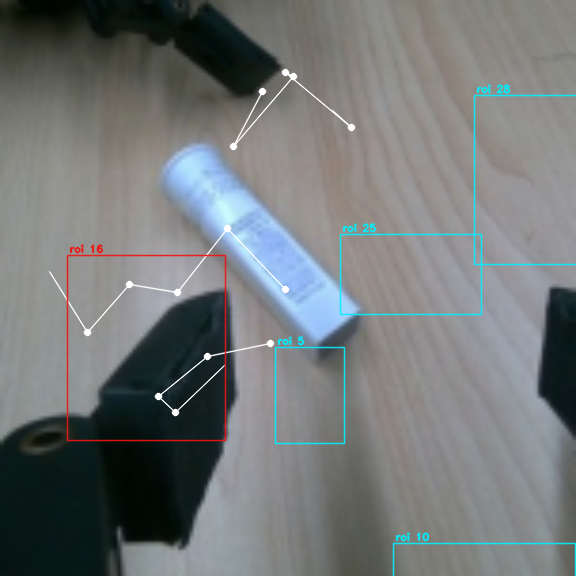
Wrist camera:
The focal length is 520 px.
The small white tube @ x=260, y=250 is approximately 0.8 inches in width.
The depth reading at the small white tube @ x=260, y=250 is 6.8 inches.
